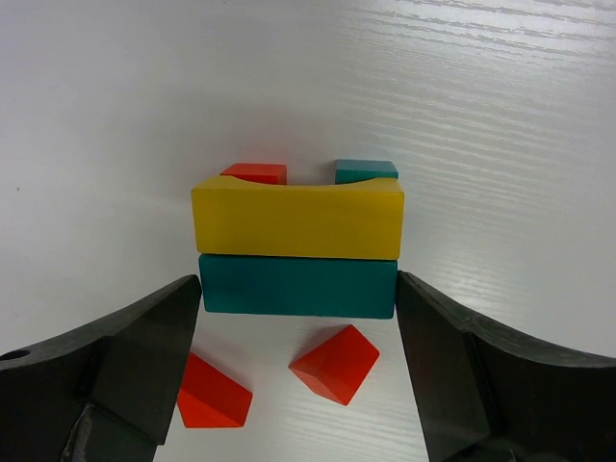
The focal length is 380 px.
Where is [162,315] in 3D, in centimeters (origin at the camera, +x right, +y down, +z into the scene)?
(-4.4, 2.4, 11.2)

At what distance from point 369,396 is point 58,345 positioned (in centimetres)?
18.4

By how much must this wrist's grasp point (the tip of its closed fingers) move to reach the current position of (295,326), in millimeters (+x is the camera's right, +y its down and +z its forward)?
(-3, 32, 62)

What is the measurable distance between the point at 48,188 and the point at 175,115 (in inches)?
3.20

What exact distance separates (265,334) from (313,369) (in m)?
0.034

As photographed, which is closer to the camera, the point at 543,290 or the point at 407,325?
the point at 407,325

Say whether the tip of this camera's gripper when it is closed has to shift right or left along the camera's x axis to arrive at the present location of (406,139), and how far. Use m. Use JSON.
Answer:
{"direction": "right", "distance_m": 0.048}

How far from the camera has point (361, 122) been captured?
0.169 meters

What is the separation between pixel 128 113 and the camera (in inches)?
6.94

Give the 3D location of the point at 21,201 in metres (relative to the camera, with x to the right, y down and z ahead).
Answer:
(-0.151, -0.017, 0.198)

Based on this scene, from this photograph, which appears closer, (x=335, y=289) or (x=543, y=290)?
(x=335, y=289)

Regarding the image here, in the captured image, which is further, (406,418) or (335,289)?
(406,418)

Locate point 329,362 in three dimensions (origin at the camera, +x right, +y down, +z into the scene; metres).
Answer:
(0.010, 0.067, 0.197)

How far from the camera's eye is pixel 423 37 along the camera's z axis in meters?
0.155

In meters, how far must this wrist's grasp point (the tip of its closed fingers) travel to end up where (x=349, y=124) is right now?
0.074

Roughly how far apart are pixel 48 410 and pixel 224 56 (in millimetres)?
146

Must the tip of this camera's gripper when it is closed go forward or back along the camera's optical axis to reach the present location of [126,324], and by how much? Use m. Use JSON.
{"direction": "back", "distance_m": 0.055}

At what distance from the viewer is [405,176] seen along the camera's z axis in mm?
175

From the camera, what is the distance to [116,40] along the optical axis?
0.166 meters

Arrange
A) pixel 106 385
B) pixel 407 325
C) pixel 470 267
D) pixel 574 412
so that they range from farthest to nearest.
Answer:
1. pixel 470 267
2. pixel 407 325
3. pixel 106 385
4. pixel 574 412

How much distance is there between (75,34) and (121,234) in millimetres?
95

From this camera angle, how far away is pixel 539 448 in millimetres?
61

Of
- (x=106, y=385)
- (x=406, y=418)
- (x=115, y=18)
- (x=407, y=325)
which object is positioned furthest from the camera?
(x=406, y=418)

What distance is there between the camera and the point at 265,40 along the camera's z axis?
0.160m

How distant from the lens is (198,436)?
249 millimetres

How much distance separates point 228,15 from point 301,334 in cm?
16.0

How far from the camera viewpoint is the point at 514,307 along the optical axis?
196 millimetres
